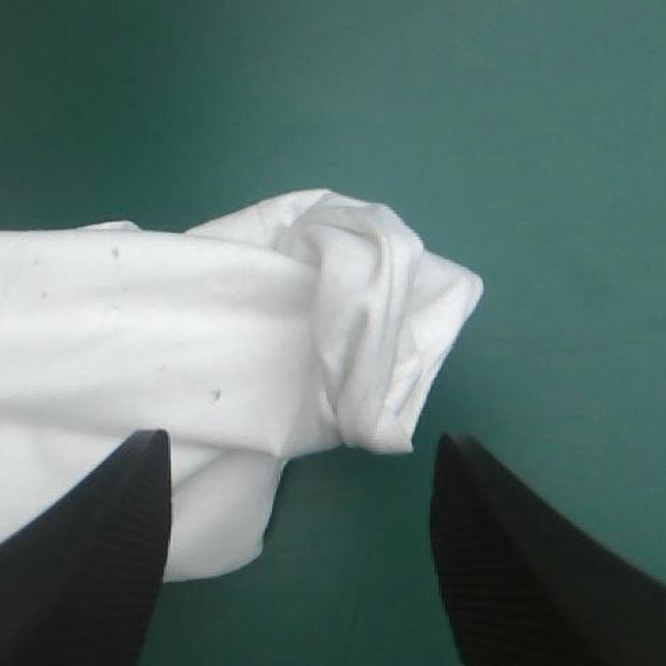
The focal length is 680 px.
end effector lateral offset to the cloth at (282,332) (millimeters; count left as positive)	5
fingertip plane to the cloth (millimeters)	71
